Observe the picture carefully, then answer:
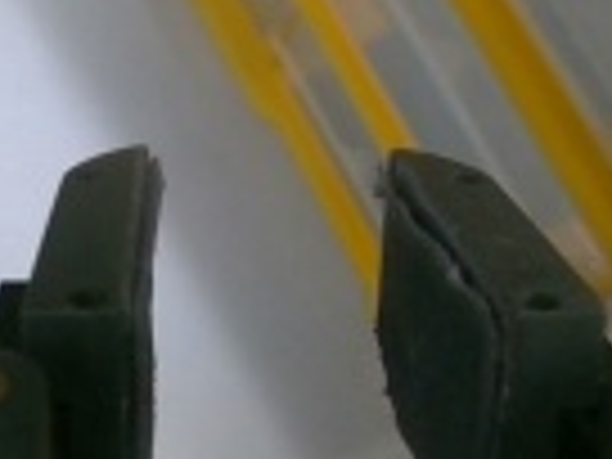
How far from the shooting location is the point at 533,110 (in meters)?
0.213

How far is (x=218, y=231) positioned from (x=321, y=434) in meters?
0.093

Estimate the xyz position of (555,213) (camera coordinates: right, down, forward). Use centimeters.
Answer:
(5.4, -0.4, 22.4)

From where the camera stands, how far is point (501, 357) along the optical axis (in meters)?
0.078

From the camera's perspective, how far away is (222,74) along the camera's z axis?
0.426m

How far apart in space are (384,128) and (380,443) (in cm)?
15.3

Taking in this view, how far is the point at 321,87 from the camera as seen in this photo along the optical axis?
327 millimetres

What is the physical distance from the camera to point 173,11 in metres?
0.427

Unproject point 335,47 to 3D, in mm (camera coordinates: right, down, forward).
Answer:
(9, -58, 312)

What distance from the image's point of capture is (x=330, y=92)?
1.061 feet

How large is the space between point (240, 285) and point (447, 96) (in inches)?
7.61

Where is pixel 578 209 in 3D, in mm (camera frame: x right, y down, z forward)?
(57, -5, 217)

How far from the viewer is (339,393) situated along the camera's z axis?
409 mm

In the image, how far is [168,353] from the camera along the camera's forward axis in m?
0.402

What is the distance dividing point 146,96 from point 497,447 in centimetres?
35.8

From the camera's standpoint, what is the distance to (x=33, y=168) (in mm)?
407

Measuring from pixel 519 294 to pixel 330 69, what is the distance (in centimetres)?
24.8
